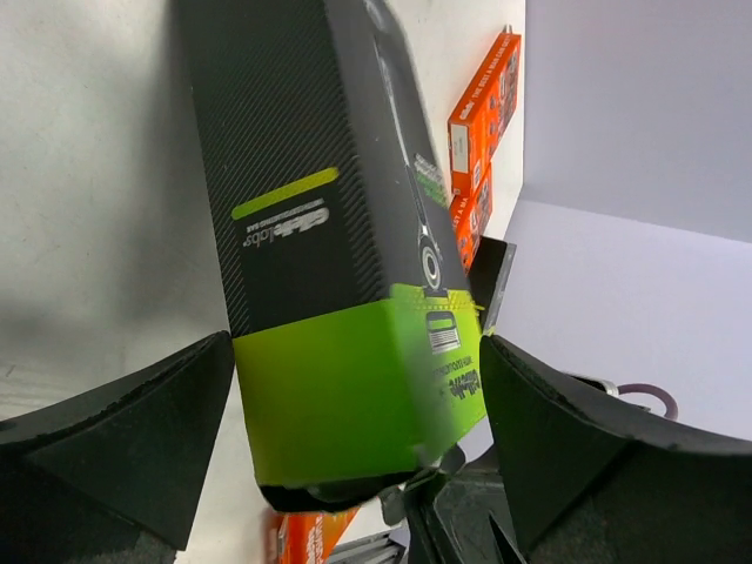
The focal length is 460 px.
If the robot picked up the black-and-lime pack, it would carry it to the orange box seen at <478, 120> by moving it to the right in the frame.
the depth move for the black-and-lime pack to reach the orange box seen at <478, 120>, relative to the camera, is farther
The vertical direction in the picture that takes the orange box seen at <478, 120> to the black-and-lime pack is down.
